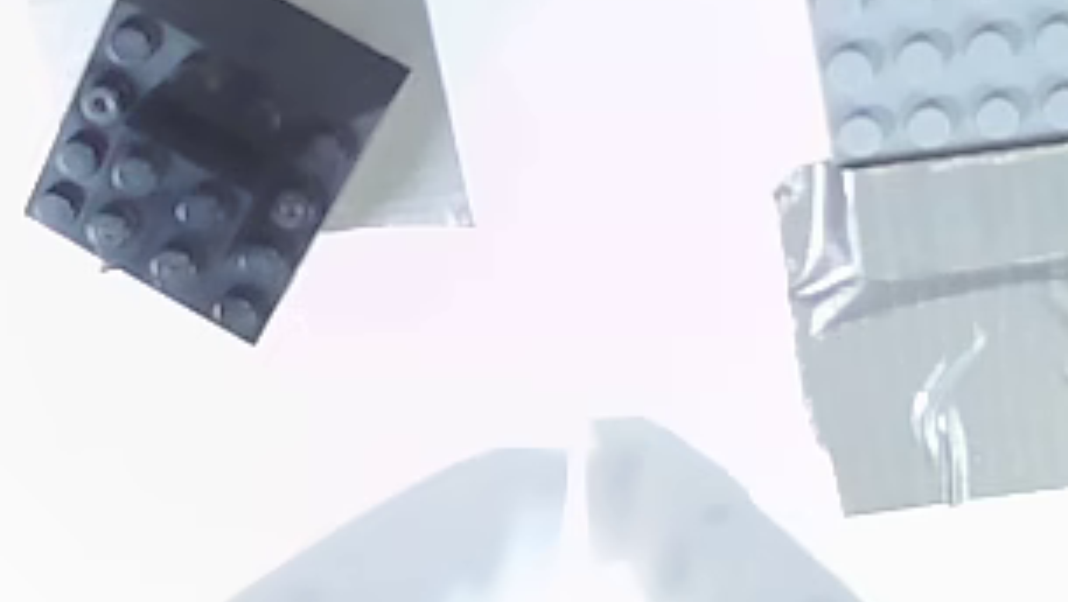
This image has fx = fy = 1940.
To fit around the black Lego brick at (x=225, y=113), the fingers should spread 31mm.
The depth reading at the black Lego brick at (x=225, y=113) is 216mm.
